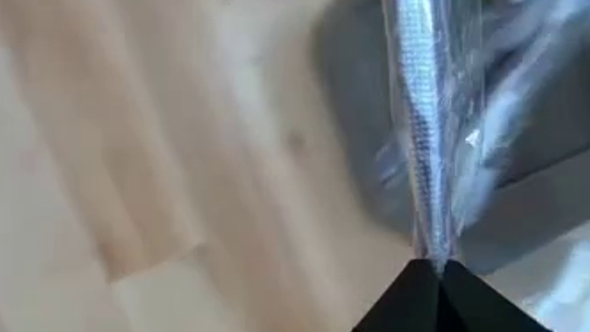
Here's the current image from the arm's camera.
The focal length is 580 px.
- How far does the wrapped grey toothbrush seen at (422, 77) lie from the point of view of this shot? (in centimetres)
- 10.7 cm.
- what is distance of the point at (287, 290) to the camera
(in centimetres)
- 28.5 cm.
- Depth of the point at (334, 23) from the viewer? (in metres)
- 0.292 m.
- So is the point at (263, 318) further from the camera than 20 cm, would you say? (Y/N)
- Y.
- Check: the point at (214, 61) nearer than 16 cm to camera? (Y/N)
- N.
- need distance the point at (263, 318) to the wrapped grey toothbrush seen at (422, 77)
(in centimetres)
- 20.1 cm.
